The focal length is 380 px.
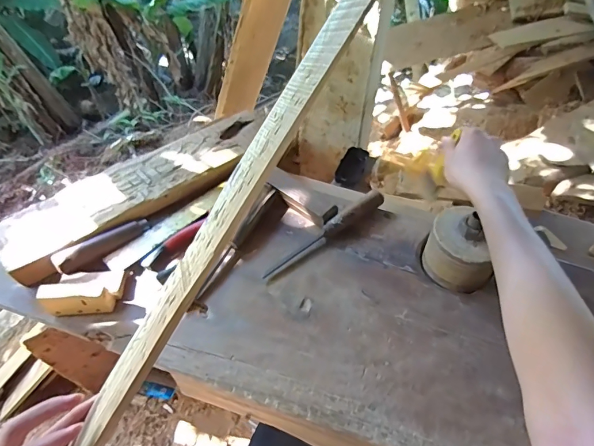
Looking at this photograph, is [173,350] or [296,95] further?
[173,350]

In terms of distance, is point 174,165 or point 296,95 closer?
point 296,95

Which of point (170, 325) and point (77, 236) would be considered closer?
point (170, 325)

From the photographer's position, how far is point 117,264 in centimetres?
58.4

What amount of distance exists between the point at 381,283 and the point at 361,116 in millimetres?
414

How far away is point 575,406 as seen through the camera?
0.26 meters

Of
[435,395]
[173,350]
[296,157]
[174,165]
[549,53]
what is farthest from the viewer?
[549,53]

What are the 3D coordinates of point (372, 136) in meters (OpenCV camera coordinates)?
(0.487, -0.556, 2.436)

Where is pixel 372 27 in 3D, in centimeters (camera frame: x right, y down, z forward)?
(13.4, -34.6, 67.3)

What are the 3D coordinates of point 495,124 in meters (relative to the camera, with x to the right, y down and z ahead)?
(1.075, -0.533, 1.991)

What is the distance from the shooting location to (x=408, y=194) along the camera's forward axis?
0.76 meters

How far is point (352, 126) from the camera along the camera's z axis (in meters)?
0.84

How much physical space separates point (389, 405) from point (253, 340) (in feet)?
0.62

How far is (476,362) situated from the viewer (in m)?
0.47

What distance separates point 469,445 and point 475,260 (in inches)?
8.53

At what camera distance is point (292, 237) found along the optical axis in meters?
0.61

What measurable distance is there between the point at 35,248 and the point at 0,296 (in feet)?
0.28

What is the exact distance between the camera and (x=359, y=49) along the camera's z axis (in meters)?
0.72

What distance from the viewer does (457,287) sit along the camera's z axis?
0.53 metres

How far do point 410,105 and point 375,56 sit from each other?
1.78m

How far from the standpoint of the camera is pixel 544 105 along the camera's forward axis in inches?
76.41

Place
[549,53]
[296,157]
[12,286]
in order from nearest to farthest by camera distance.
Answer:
[12,286] < [296,157] < [549,53]

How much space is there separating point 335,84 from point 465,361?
57.3 cm
